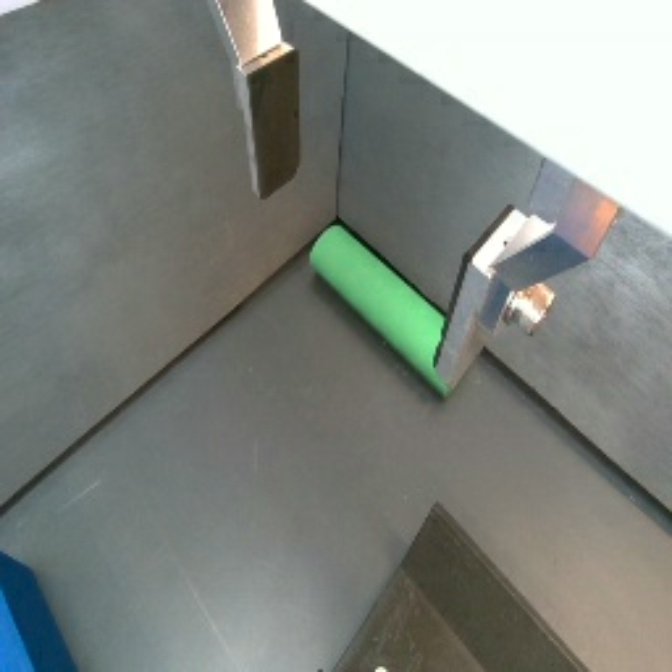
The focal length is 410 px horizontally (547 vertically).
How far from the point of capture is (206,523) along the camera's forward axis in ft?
0.92

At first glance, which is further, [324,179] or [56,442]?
[324,179]

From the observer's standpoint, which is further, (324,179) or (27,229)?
(324,179)

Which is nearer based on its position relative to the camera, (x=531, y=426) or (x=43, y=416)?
(x=43, y=416)

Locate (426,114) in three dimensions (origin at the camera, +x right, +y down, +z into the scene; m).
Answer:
(0.089, -0.152, 0.369)

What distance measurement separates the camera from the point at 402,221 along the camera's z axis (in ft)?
1.23

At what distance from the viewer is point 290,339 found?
1.158 feet

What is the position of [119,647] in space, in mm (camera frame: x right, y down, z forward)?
(-126, 140, 246)

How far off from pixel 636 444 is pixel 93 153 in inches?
16.49

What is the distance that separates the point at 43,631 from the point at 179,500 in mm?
90

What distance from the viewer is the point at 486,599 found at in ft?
0.77

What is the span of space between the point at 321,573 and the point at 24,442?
216 mm

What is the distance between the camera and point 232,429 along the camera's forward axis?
0.31 meters

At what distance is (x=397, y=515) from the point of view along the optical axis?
28.4cm

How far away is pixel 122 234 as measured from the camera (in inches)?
12.23

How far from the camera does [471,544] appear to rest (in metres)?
0.24

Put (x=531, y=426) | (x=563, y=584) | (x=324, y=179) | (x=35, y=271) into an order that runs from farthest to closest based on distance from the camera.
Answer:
(x=324, y=179)
(x=531, y=426)
(x=35, y=271)
(x=563, y=584)

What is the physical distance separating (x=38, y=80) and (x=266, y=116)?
224 mm

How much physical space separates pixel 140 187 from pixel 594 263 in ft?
1.13

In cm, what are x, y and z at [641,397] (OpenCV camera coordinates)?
(21.9, 3.1, 28.4)

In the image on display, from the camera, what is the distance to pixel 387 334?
335 mm

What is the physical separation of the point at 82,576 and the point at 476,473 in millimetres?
273

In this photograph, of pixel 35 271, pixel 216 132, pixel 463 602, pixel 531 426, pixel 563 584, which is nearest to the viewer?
pixel 463 602
